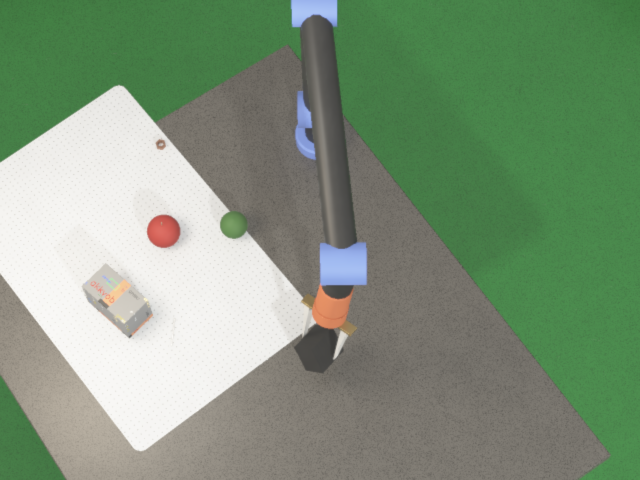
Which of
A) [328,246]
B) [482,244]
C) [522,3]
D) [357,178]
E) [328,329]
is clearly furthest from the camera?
[522,3]

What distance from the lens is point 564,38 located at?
4256 mm

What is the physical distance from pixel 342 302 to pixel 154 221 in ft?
1.663

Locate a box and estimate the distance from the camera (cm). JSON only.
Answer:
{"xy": [117, 300], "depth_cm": 294.8}

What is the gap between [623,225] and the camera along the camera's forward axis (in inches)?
158.15

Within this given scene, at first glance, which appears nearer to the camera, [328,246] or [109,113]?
[328,246]

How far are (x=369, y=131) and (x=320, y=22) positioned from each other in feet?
4.739

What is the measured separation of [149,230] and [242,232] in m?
0.187

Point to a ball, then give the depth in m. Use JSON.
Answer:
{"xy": [233, 224], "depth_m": 3.040}

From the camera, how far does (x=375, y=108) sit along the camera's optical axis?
417.4cm

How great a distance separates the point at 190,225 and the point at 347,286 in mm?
524

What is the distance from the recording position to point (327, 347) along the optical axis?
9.489 ft

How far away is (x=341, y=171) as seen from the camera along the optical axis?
105.55 inches

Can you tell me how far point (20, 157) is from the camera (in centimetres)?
317.1

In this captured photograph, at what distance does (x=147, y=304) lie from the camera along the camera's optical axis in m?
2.957

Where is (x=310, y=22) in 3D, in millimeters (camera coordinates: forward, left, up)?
(2712, 17, 390)

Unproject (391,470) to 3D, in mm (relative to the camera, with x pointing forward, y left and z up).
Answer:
(2885, -136, -439)

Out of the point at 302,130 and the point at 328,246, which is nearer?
the point at 328,246

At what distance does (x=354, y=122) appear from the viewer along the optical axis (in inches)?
163.66
